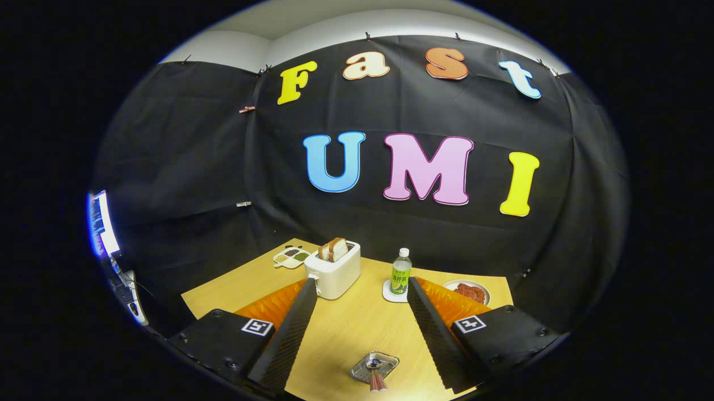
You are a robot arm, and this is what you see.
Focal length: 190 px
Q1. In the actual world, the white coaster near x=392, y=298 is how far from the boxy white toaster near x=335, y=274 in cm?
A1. Somewhere around 21.4 centimetres.

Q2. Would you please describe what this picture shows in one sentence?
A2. A fisheye view shows an open two-fingered gripper over a wooden table with a few food-related items on it, in front of a black curtain decorated with colourful letters.

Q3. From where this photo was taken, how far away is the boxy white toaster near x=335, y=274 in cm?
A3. 51.5 centimetres or so.

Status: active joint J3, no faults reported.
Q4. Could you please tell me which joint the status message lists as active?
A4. The active joint is J3.

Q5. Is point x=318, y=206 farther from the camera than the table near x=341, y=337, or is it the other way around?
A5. Point x=318, y=206 is further away.

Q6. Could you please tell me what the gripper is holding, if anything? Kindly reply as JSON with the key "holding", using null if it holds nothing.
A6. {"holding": null}

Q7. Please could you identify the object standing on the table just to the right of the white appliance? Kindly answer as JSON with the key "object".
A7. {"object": "bottle with a green label and a white cap"}

